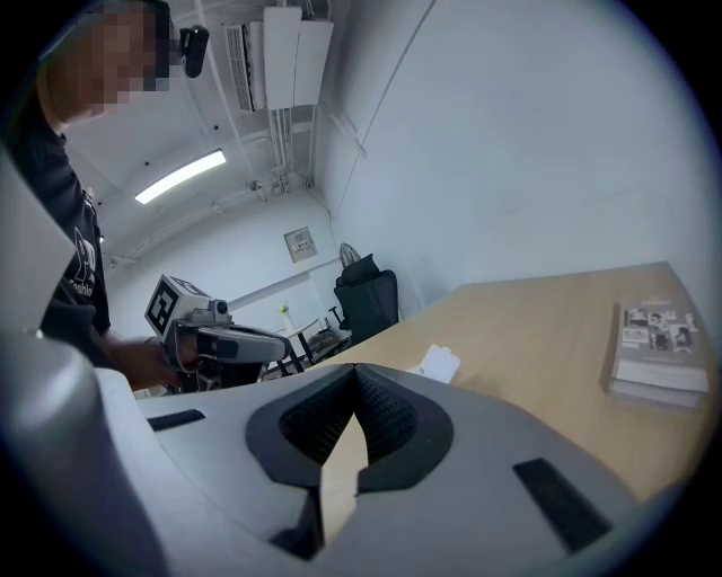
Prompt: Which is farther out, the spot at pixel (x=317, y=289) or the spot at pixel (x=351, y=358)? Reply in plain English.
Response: The spot at pixel (x=317, y=289).

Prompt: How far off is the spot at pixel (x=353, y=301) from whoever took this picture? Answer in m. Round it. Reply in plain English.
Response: 1.3 m.

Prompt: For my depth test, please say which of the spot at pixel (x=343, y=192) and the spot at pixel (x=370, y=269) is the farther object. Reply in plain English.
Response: The spot at pixel (x=343, y=192), it's more distant.

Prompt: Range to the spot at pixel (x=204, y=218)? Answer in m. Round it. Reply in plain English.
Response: The spot at pixel (x=204, y=218) sits about 2.4 m away.

